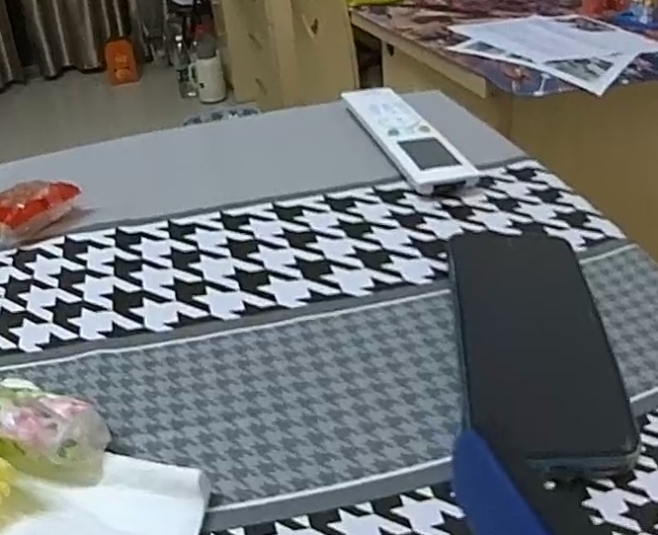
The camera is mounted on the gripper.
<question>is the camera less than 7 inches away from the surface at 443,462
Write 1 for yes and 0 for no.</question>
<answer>0</answer>
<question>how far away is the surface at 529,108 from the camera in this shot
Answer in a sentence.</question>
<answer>That's 25 inches.</answer>
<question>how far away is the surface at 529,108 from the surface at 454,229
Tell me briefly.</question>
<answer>Looks like 13 inches.</answer>
